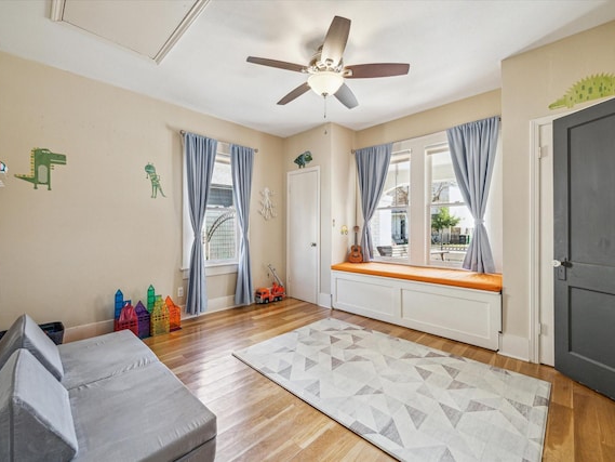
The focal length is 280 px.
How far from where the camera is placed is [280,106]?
3.64 metres

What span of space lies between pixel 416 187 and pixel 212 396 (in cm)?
349

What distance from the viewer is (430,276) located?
3.22 metres

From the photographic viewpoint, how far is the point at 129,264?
324 cm

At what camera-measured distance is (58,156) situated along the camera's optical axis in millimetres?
2794

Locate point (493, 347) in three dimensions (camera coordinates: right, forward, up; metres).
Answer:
(1.82, 2.75, -1.15)

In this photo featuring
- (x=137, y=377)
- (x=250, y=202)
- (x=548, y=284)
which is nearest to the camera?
(x=137, y=377)

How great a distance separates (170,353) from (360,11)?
133 inches

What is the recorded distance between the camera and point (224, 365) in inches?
97.8

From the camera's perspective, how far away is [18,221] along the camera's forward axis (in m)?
2.58

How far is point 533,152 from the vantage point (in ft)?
8.34

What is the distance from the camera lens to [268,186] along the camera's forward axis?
4725 millimetres

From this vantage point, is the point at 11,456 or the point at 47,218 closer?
the point at 11,456

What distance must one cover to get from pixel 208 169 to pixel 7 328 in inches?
102

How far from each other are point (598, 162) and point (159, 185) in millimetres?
4279

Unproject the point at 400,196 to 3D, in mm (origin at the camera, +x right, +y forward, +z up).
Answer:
(1406, 4228, 525)

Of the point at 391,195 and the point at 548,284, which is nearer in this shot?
the point at 548,284

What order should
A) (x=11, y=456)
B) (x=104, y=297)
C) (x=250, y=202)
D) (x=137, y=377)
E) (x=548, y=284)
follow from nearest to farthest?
(x=11, y=456) < (x=137, y=377) < (x=548, y=284) < (x=104, y=297) < (x=250, y=202)

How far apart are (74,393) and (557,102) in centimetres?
408

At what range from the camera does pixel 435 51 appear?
2.54m

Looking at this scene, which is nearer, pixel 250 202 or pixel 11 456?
pixel 11 456

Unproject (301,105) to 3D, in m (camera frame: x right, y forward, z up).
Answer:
(-0.09, 3.64, 1.65)

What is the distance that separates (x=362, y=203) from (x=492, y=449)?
3.39 metres
